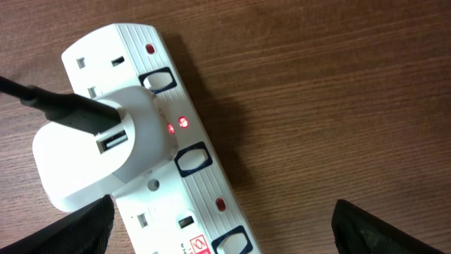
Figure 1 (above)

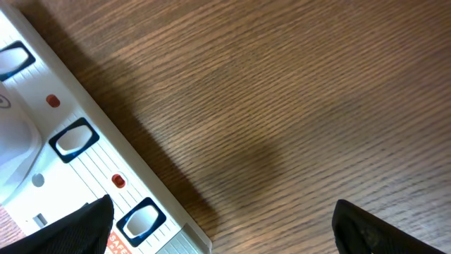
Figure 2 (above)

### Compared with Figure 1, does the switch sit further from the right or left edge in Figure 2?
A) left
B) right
B

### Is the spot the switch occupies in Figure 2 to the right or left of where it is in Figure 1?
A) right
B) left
B

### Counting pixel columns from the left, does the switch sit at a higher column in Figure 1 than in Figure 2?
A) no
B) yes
B

